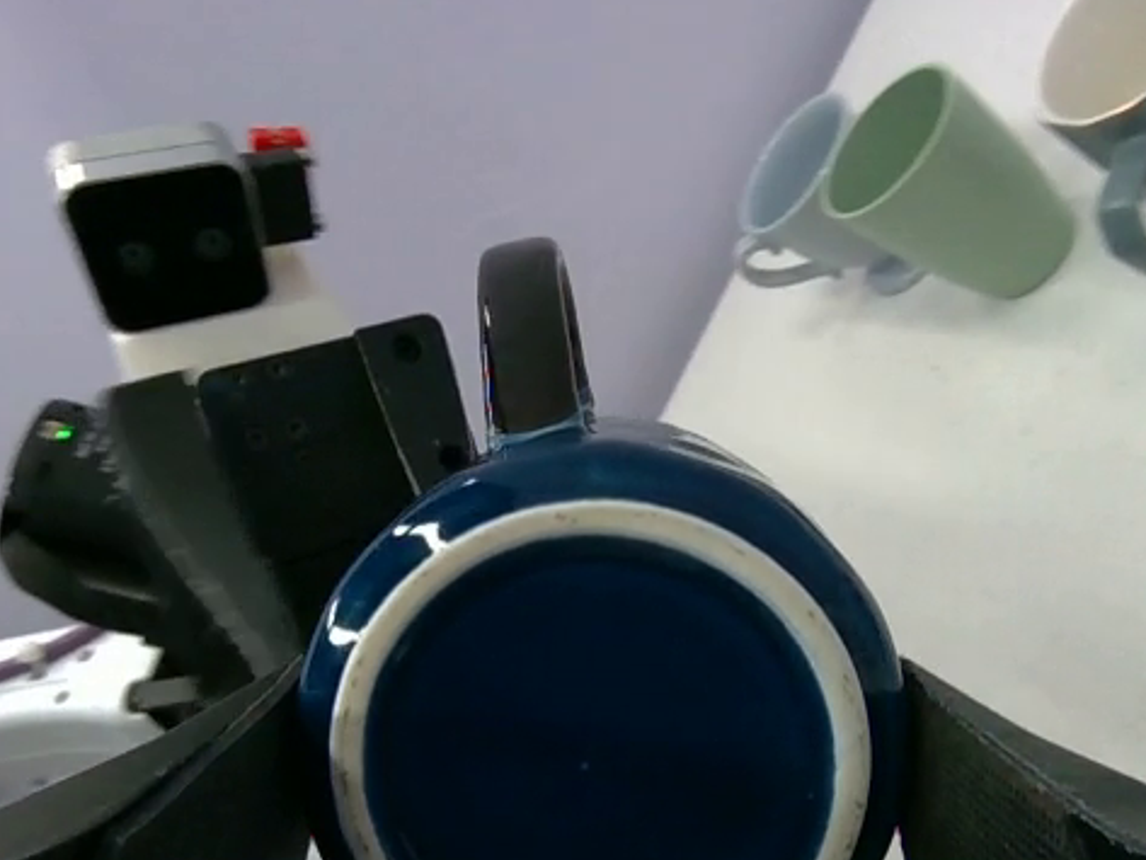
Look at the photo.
If the photo were mistakenly rotated 180 degrees and then flipped left-to-right, which side of centre would the light blue mug at (781, 214) be on, left or right?
Answer: right
The arm sets a ruler down so it separates the dark blue cup from the light blue mug at (781, 214). Which side of the ruler is the light blue mug at (781, 214) on in the image, right or left?
Answer: right
If the photo were read like a map with north at the top, which of the dark blue cup or the green mug at (934, 178) would be further north?
Answer: the green mug
Making a two-panel strip of the dark blue cup and the green mug at (934, 178) arranged as they are in the photo, which panel goes on the right, the dark blue cup or the green mug at (934, 178)?
Answer: the green mug
Someone ordered these by distance from the lens, farthest first: the light blue mug at (781, 214), then the dark blue cup. Is that correct or wrong?
Answer: correct
If y grows downward from the top of the photo, does the dark blue cup have a smaller y than the green mug at (934, 178)?
Answer: no
